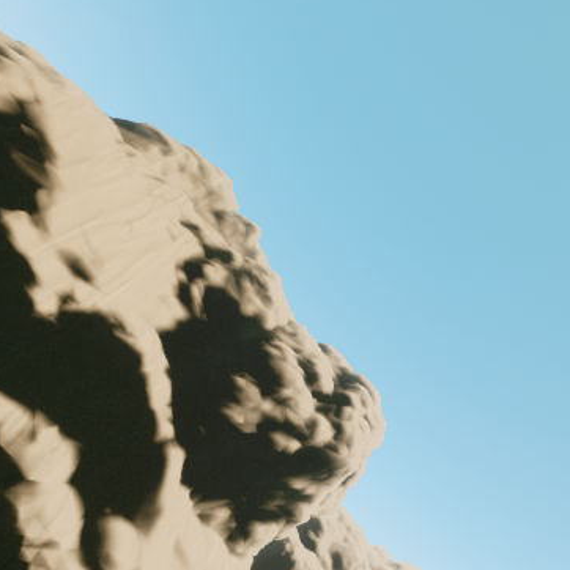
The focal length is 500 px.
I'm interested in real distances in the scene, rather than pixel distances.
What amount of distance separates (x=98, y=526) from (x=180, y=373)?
9.17 m

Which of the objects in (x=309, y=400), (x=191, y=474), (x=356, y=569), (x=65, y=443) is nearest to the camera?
(x=65, y=443)

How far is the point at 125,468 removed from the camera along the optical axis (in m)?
27.6

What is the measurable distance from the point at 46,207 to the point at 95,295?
17.0 ft

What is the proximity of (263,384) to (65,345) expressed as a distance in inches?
469

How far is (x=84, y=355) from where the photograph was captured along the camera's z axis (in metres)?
27.9

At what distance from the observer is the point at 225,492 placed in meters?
31.5

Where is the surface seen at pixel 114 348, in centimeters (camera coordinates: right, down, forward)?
(-876, 331, 2886)

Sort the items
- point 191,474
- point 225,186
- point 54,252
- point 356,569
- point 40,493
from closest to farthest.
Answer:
point 40,493, point 54,252, point 191,474, point 225,186, point 356,569

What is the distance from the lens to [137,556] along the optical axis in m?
25.0

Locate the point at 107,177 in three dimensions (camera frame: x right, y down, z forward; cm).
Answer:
(-1000, -636, 3137)

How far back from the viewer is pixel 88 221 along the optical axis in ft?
96.4

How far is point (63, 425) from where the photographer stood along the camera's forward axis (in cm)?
2648

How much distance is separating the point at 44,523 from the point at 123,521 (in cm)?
360

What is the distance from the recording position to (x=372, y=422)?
1576 inches

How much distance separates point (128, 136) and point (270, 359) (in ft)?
67.5

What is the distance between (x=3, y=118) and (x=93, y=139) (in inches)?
192

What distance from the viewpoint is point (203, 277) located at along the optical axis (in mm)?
38457

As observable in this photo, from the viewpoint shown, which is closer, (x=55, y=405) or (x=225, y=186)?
(x=55, y=405)

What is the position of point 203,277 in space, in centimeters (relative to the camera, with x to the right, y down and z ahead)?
(-563, -60, 3846)

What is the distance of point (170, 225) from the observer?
37859 mm

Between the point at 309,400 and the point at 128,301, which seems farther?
the point at 309,400

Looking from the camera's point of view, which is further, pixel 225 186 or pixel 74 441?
pixel 225 186
